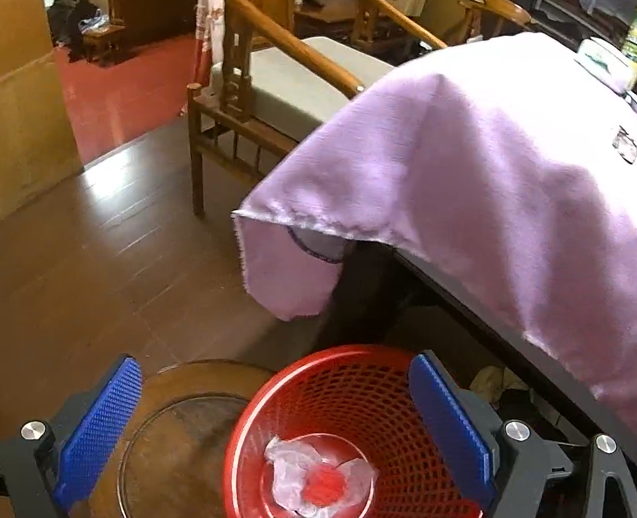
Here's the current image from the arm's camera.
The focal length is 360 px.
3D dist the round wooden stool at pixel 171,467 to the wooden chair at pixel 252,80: 0.70 metres
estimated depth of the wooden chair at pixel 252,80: 0.67 metres
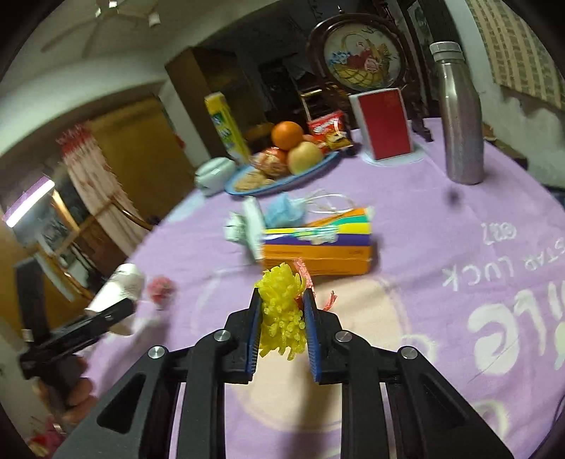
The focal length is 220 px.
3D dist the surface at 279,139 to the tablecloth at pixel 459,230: 0.40 metres
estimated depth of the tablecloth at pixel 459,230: 0.19 metres
